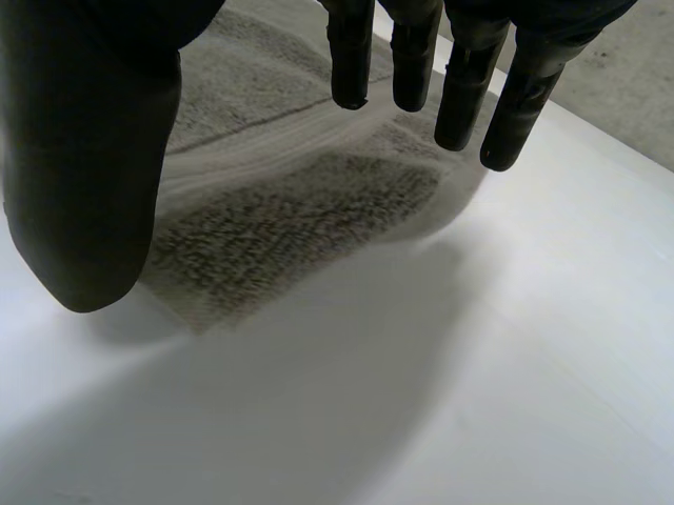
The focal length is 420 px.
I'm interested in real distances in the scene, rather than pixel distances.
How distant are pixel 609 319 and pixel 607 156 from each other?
33.7 cm

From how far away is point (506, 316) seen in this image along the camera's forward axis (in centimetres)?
16.8

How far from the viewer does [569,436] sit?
137mm

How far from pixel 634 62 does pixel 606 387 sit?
0.555 metres

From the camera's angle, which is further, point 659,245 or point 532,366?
point 659,245

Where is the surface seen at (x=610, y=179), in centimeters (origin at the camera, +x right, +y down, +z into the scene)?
(24.4, -6.2, 36.3)

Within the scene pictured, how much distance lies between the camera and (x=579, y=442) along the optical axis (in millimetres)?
137

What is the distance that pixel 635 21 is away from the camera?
51.8 cm

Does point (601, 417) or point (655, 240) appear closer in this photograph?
point (601, 417)

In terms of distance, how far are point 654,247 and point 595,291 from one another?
0.116 meters

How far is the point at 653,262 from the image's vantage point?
10.16 inches

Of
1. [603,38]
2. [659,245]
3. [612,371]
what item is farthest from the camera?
[603,38]

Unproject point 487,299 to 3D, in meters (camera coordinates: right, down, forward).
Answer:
(0.064, 0.021, 0.172)

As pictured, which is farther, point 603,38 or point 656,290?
point 603,38

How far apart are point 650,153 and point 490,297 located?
53.9cm

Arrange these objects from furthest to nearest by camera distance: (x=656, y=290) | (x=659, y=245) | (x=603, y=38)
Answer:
(x=603, y=38) → (x=659, y=245) → (x=656, y=290)

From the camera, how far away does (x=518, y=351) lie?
0.511ft

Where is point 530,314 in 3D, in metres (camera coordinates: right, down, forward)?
(0.083, 0.027, 0.174)

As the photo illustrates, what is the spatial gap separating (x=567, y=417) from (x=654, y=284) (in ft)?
0.476

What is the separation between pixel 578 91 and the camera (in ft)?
1.897

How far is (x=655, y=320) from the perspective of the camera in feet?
0.681

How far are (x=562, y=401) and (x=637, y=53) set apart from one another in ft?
1.891

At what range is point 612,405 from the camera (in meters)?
0.152
